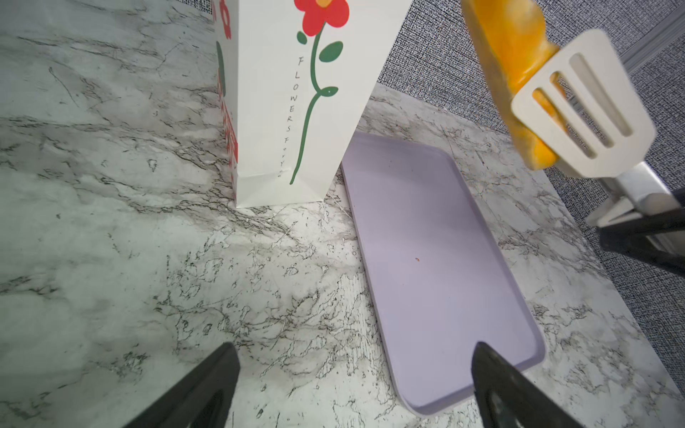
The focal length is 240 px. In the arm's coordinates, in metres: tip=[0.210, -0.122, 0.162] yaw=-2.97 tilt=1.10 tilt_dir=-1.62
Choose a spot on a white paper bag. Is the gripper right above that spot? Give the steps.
White paper bag: at (303, 52)
Spot straight below the gripper: (279, 375)
Gap right in the image ≈ -0.041 m, after correcting for the viewing angle (in raw pixels, the point is right of the landing spot)
Gap up in the image ≈ 0.175 m
Image right, in the arm's axes = (cos(yaw), sin(yaw)) = (cos(-2.97), sin(-2.97)) = (-0.985, -0.171)
Image up, in the arm's axes = (-sin(yaw), cos(yaw)) = (0.171, -0.985)
Move = gap right * image right + gap up * image up = -0.041 * (-0.985, -0.171) + 0.175 * (0.171, -0.985) = (0.070, -0.165) m
Goal = tip + move = (0.210, -0.122) + (0.070, -0.165) = (0.280, -0.287) m
Length of the move = sqrt(0.070^2 + (-0.165)^2) = 0.179 m
Lined up (within 0.02 m)? 0.179 >= 0.02, so no
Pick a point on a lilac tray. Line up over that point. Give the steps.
Lilac tray: at (446, 293)
Spot straight below the gripper: (279, 375)
Gap right in the image ≈ 0.212 m
Gap up in the image ≈ 0.093 m
Image right, in the arm's axes = (cos(yaw), sin(yaw)) = (cos(-2.97), sin(-2.97)) = (-0.985, -0.171)
Image up, in the arm's axes = (-sin(yaw), cos(yaw)) = (0.171, -0.985)
Move = gap right * image right + gap up * image up = 0.212 * (-0.985, -0.171) + 0.093 * (0.171, -0.985) = (-0.193, -0.128) m
Goal = tip + move = (0.210, -0.122) + (-0.193, -0.128) = (0.017, -0.250) m
Length of the move = sqrt((-0.193)^2 + (-0.128)^2) = 0.232 m
Lined up already (within 0.02 m)? 0.232 >= 0.02, so no
